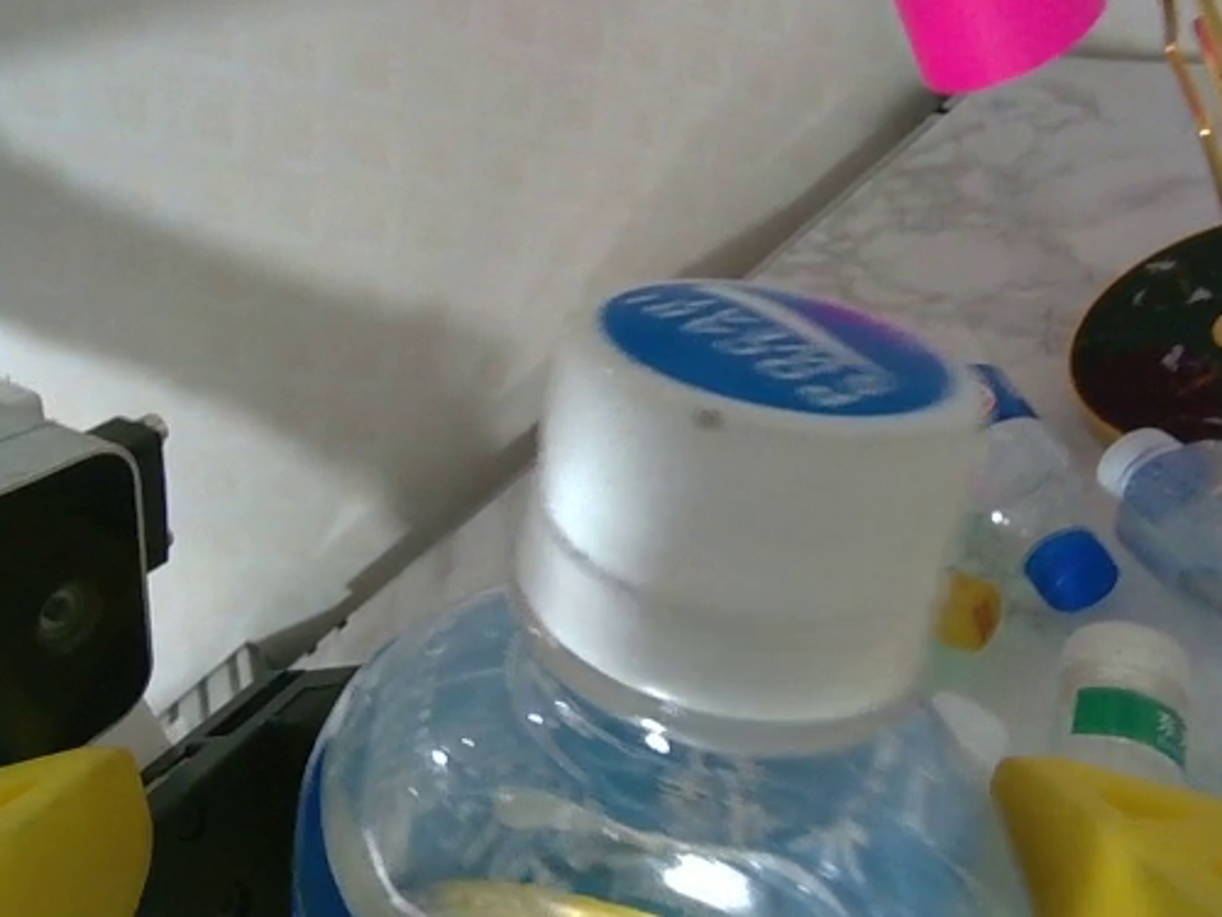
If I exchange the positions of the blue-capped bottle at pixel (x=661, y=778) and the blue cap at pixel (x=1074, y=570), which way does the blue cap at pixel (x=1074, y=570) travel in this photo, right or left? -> left
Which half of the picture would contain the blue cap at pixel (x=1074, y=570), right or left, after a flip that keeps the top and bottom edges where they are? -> left
